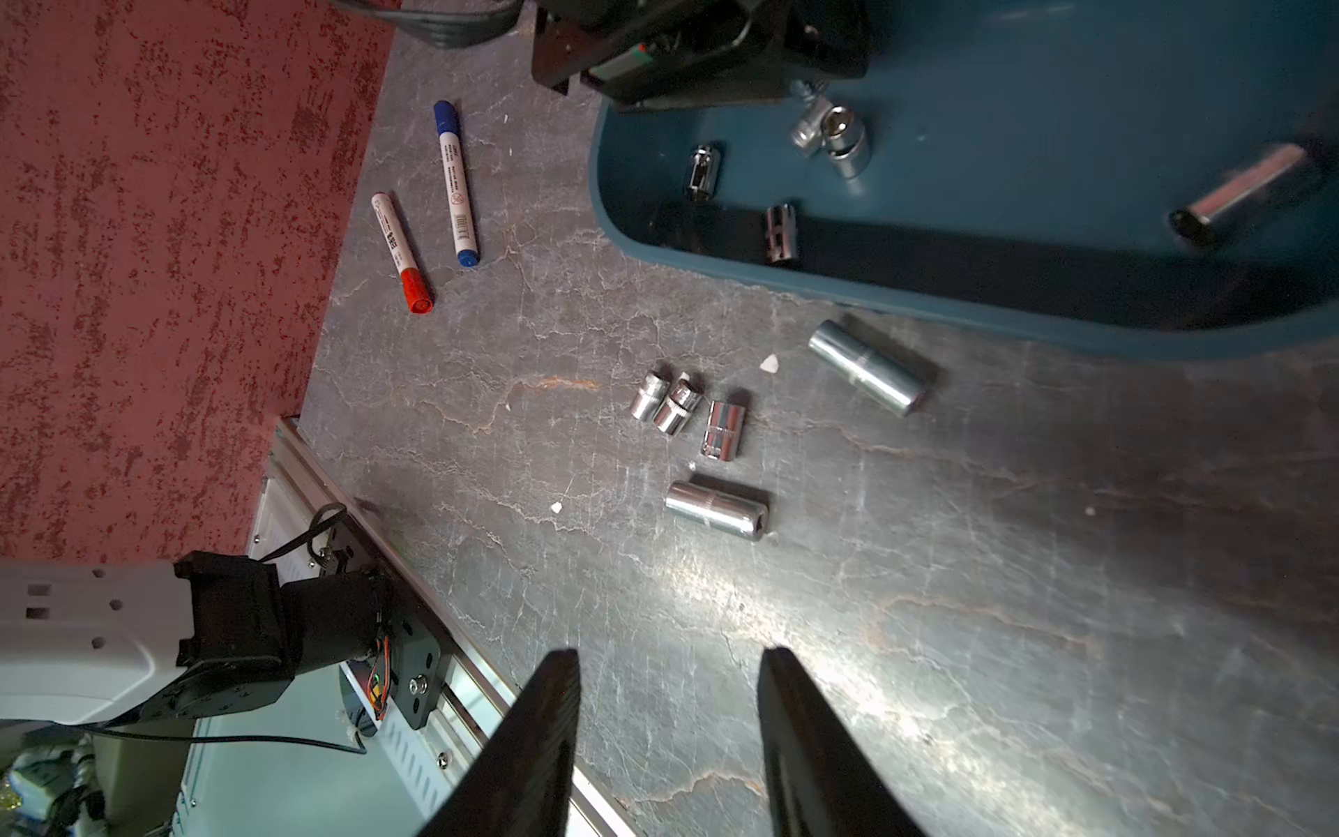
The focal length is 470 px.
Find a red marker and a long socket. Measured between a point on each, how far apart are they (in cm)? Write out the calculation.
Red marker: pixel (402, 250), depth ≈ 41.2 cm
Long socket: pixel (869, 367), depth ≈ 18.8 cm
Offset in the image plane ≈ 33.0 cm
Depth offset = 41.2 - 18.8 = 22.4 cm
Total distance = √(offset in the image plane² + depth offset²) = √(33.0² + 22.4²) = 39.9 cm
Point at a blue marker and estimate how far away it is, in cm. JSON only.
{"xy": [455, 185], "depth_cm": 37.4}
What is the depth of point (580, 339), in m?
0.30
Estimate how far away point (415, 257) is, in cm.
42.2
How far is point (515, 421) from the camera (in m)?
0.33
